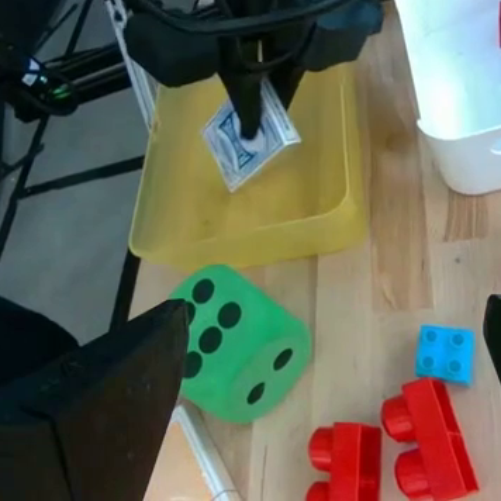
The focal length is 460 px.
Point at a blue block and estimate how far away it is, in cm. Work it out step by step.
Location: (444, 352)
Endpoints: (415, 351), (473, 357)
Size in the image = √((473 - 415)² + (357 - 351)²) = 58 px
True size ≈ 3.4 cm
Depth = focal length × true size / size in the image = 460 × 3.4 / 58 = 27.0 cm
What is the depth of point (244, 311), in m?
0.282
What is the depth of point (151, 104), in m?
0.506
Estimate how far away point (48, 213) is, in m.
2.030
